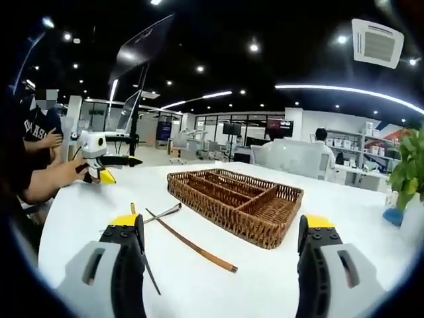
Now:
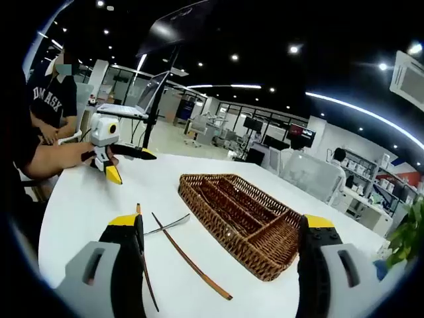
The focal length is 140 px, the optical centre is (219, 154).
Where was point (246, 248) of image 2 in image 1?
moved
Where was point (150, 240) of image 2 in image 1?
hidden
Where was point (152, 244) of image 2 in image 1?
hidden
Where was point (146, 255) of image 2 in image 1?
hidden
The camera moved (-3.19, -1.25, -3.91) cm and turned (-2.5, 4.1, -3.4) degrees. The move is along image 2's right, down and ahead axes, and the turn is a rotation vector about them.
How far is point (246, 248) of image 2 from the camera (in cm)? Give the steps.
In image 1: it moved, so can't triangulate
Estimated depth ≈ 19.3 cm
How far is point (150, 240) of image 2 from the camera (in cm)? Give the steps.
In image 1: hidden, so can't triangulate
Estimated depth ≈ 18.4 cm
